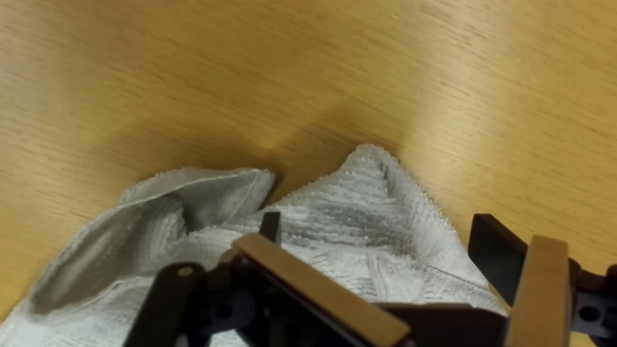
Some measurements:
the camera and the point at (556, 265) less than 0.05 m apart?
no

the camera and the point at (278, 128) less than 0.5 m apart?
yes

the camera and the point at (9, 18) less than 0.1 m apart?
no

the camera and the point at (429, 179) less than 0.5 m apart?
yes

